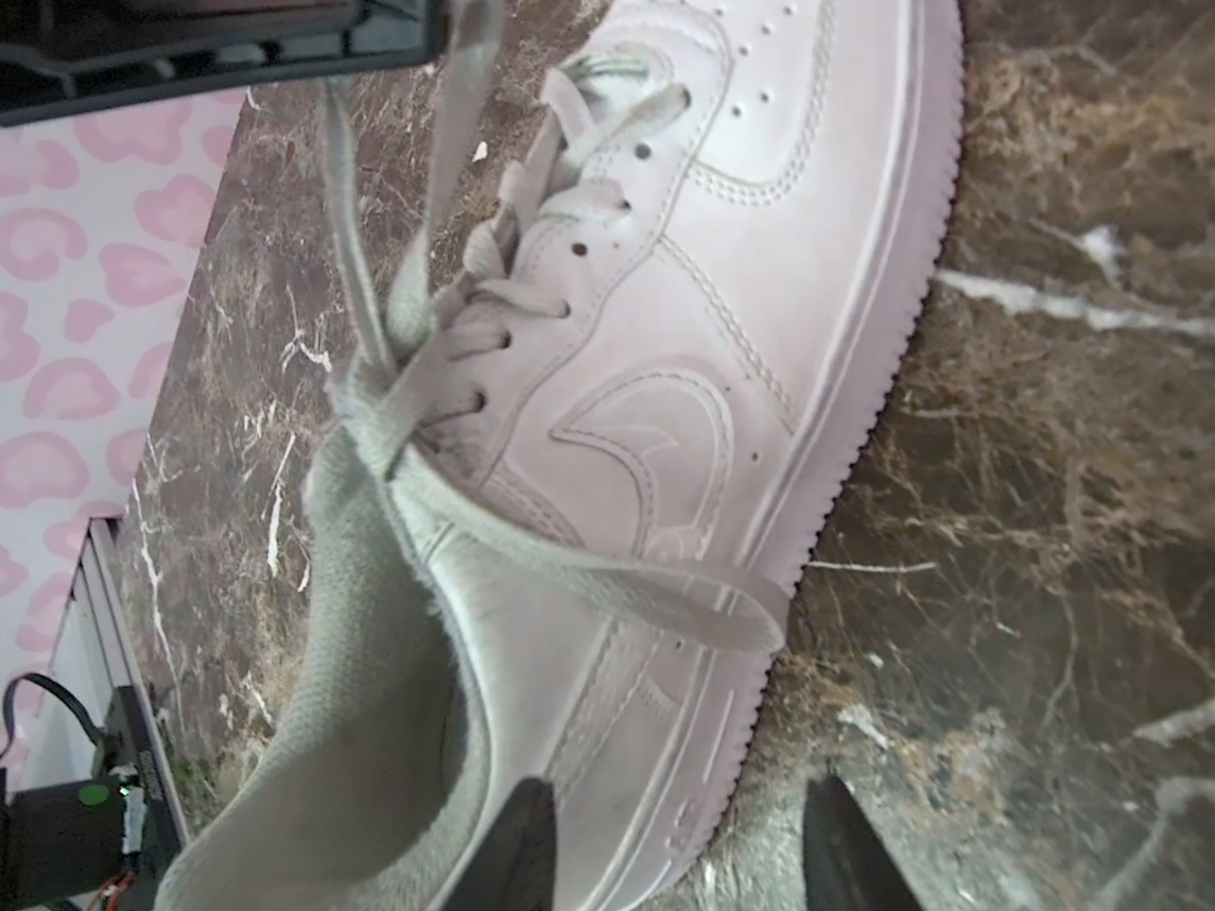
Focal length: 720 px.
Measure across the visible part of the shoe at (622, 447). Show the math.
Actual size: about 11.6 cm
Endpoints: (333, 386), (836, 493)
Size in the image = sqrt((836 - 333)^2 + (493 - 386)^2) = 514 px
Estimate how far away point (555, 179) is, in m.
0.16
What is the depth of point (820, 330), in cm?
16.2
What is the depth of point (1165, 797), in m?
0.14
